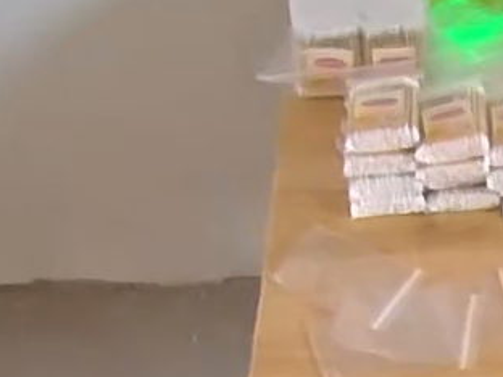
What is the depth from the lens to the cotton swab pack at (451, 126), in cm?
75.4
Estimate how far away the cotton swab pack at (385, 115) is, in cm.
76.5
